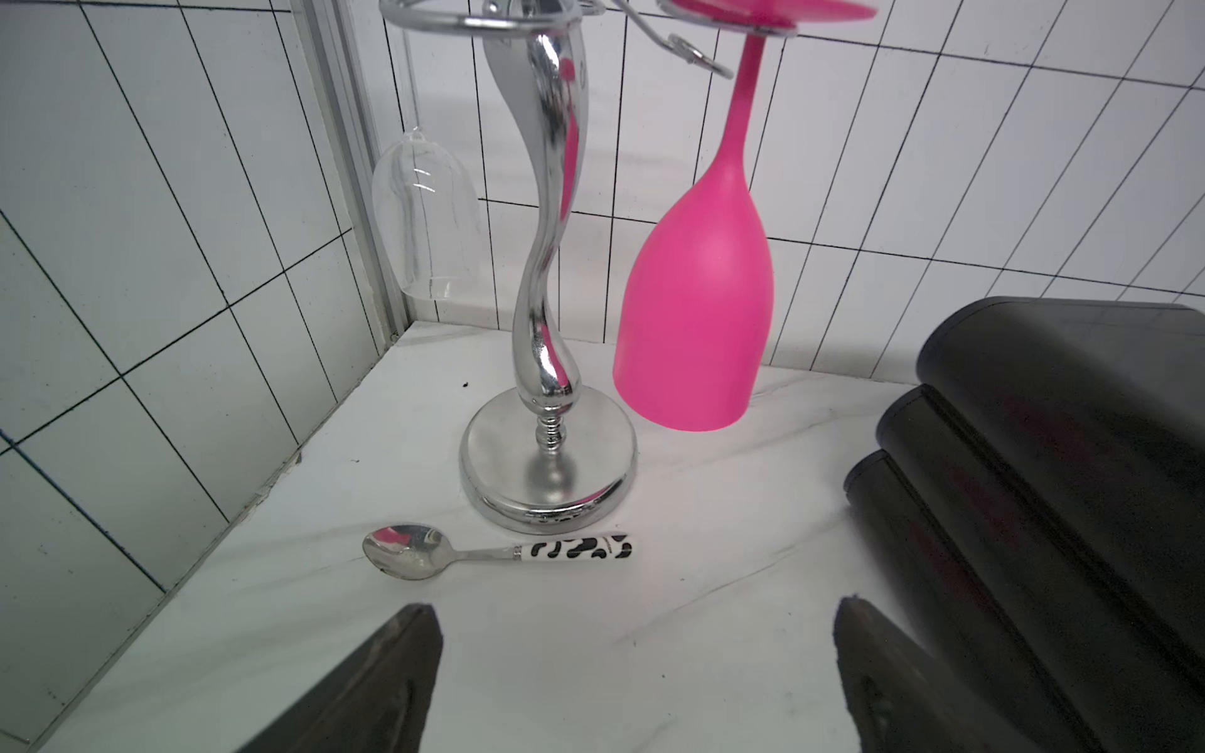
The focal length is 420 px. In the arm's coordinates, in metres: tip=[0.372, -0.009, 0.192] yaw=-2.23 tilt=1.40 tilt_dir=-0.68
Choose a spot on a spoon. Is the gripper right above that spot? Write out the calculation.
Spoon: pixel (499, 553)
Spot straight below the gripper: below the image
Offset right in the image ≈ -0.062 m
Offset up in the image ≈ 0.122 m
Image right, in the arm's axes = (cos(yaw), sin(yaw)) = (cos(-2.23), sin(-2.23)) = (-0.612, -0.790)
Image up, in the arm's axes = (-sin(yaw), cos(yaw)) = (0.790, -0.612)
Move = offset right × image right + offset up × image up = -0.062 × (-0.612, -0.790) + 0.122 × (0.790, -0.612) = (0.134, -0.026) m
Target = tip + move = (0.372, -0.009) + (0.134, -0.026) = (0.506, -0.035) m
Distance to move = √(0.134² + (-0.026)²) = 0.136 m
Lined up (within 0.02 m)? 0.136 ≥ 0.02, so no
